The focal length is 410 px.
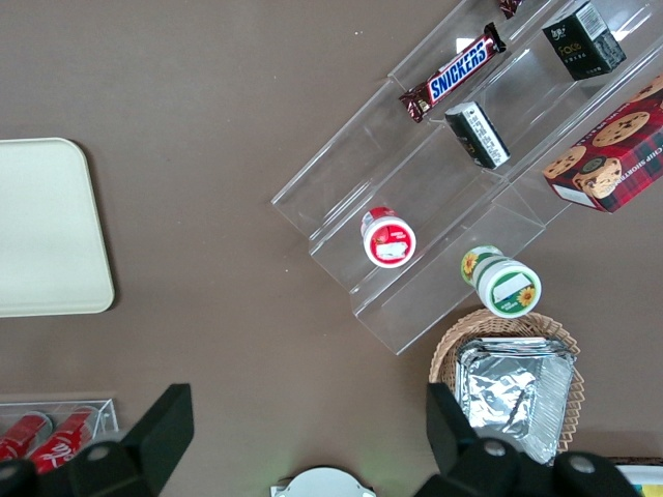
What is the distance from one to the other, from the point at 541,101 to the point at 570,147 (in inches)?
3.59

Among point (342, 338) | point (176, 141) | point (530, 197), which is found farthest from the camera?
point (342, 338)

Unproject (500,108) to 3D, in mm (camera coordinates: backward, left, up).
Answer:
(-553, -218, 184)

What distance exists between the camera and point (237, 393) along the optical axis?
2.245 feet

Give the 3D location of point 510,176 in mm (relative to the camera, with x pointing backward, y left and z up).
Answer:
(-516, -216, 86)

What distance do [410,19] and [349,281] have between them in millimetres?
355

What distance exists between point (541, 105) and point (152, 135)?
525mm

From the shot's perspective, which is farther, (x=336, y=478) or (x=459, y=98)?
(x=336, y=478)

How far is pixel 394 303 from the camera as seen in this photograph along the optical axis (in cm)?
54.6

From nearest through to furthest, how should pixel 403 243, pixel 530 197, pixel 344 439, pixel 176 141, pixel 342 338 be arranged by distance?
1. pixel 403 243
2. pixel 530 197
3. pixel 176 141
4. pixel 342 338
5. pixel 344 439

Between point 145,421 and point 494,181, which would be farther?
point 494,181

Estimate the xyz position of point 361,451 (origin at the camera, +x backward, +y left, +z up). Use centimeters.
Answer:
(-71.6, -4.0, -35.9)

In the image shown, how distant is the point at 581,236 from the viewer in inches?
23.77

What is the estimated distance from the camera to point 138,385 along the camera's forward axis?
26.85 inches

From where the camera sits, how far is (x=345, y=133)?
0.556 meters

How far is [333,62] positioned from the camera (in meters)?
0.536

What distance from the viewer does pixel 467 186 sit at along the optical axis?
582 millimetres

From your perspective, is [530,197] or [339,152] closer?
[530,197]

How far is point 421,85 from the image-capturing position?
1.585 ft

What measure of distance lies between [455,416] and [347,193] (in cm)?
48.2

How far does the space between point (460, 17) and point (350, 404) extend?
1.944 feet

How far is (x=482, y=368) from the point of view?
61.0 cm

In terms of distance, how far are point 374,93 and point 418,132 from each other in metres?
0.078
